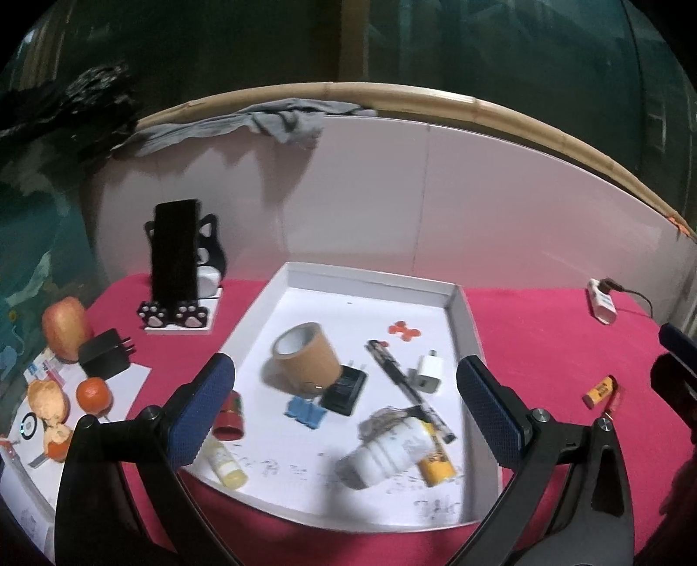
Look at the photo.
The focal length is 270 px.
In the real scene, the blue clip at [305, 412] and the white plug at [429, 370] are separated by 12.4 cm, point to point.
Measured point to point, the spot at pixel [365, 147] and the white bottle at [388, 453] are 33.4 cm apart.
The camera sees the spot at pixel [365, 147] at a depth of 31.5 cm.
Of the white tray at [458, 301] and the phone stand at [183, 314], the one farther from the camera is the white tray.
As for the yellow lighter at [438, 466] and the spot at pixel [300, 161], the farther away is the spot at pixel [300, 161].
